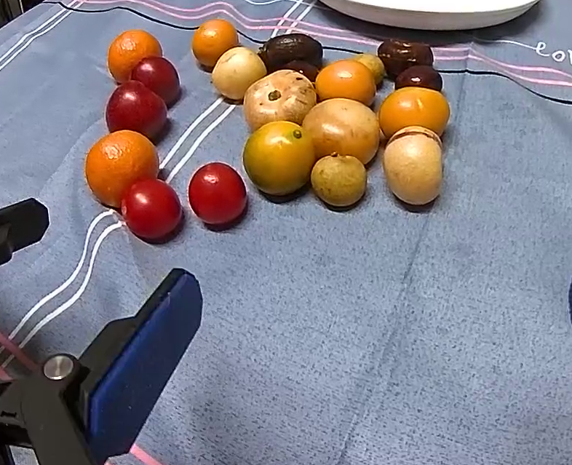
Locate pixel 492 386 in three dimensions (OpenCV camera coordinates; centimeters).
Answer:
(7.8, 6.5, 15.9)

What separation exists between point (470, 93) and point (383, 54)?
0.225 ft

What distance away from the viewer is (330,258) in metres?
0.212

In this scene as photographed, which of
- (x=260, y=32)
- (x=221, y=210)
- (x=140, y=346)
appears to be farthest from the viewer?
(x=260, y=32)

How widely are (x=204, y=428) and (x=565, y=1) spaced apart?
483 mm

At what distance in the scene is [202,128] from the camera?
0.959 ft

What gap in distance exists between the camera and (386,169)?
0.724 feet

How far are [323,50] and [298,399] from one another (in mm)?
248

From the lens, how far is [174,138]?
0.290 meters

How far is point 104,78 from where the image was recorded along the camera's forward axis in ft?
1.121

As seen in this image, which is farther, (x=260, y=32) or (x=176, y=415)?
(x=260, y=32)

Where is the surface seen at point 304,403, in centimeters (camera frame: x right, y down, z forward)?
(0.4, 6.7, 16.8)

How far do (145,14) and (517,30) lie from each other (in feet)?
1.228

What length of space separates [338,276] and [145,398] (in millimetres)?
131

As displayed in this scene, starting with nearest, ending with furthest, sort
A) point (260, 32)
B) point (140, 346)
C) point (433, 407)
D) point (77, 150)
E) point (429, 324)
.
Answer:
point (140, 346)
point (433, 407)
point (429, 324)
point (77, 150)
point (260, 32)

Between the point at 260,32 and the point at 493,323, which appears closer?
the point at 493,323

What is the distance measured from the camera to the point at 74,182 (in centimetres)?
26.4

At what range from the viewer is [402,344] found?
0.584ft

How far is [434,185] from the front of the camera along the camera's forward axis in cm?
21.1

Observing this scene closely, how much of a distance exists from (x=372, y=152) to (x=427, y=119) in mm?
36

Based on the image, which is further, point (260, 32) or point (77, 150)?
point (260, 32)

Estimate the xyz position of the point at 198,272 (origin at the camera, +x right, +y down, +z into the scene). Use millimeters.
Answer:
(-43, 20, 217)

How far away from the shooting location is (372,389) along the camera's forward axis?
0.550 ft
